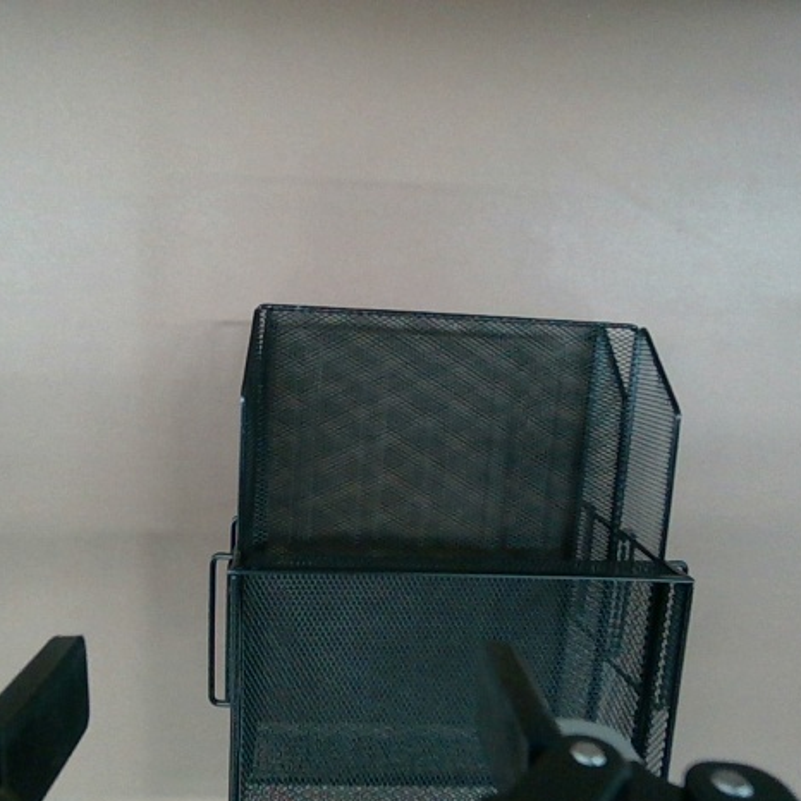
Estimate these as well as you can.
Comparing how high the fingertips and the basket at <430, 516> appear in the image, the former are lower.
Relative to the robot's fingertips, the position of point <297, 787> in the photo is lower.
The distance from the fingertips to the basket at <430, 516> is 13.5 inches.
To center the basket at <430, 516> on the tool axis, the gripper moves 3.4 inches right and 2.1 inches down.
